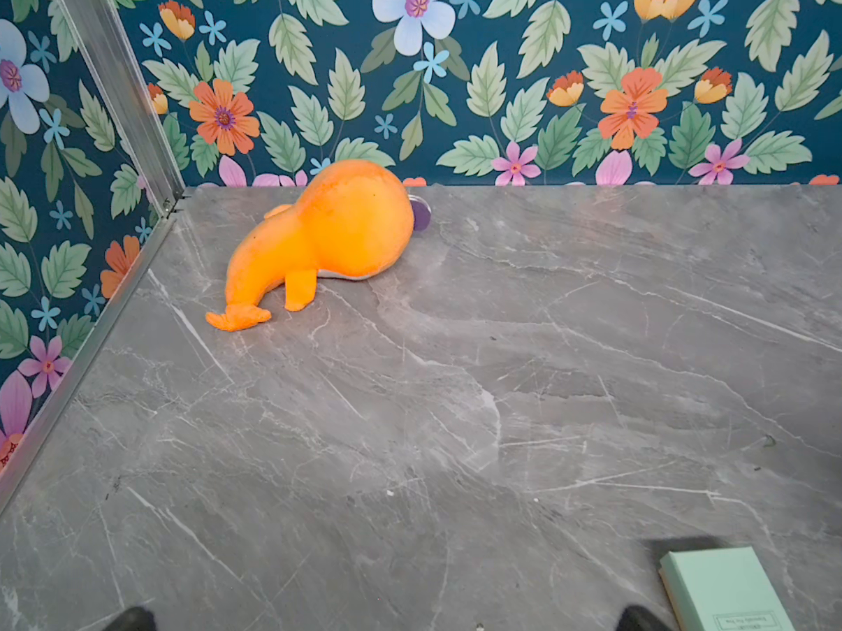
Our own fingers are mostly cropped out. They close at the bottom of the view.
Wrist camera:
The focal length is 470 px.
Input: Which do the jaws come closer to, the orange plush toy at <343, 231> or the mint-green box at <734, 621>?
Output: The mint-green box.
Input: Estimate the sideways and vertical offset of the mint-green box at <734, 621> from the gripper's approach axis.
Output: 0.192 m to the right / 0.153 m down.
